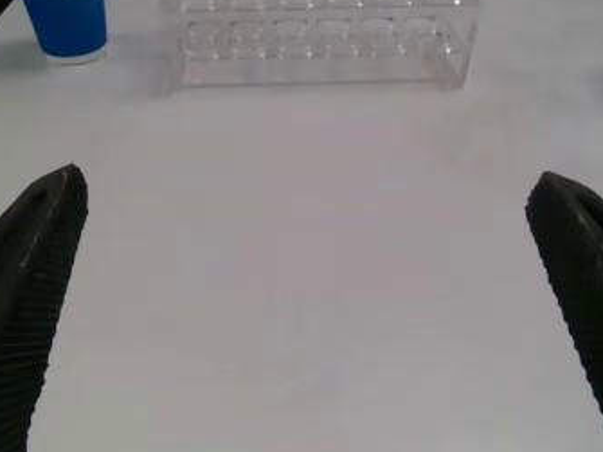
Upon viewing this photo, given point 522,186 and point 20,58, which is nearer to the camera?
point 522,186

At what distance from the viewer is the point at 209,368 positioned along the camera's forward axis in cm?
26.7

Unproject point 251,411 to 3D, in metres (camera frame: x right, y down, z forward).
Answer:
(-0.022, 0.080, 0.252)

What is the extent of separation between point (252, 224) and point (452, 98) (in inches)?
8.32

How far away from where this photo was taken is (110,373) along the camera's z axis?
0.862 ft

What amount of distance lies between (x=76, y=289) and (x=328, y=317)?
13.2 centimetres

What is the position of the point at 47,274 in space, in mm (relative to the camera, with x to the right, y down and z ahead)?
(-43, 8, 95)

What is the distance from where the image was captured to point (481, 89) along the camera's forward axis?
471mm

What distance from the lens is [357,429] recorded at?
24.8 centimetres

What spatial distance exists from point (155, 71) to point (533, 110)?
0.994ft

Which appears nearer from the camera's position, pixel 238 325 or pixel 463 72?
pixel 238 325

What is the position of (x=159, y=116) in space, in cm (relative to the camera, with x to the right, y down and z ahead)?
(-10.7, -8.3, 42.9)

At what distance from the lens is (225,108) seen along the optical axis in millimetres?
440

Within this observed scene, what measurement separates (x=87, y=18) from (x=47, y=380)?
32.7 centimetres

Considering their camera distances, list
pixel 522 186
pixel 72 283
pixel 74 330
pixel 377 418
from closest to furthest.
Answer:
pixel 377 418 < pixel 74 330 < pixel 72 283 < pixel 522 186

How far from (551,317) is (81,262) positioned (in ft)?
0.806

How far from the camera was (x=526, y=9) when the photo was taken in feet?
1.945

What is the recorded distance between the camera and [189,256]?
1.051ft

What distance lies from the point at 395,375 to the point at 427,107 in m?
0.245

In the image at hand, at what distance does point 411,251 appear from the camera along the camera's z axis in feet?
1.086

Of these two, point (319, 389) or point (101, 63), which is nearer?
point (319, 389)

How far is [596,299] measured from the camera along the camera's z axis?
0.100 meters

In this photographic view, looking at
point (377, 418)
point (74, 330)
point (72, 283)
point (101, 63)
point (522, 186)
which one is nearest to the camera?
point (377, 418)
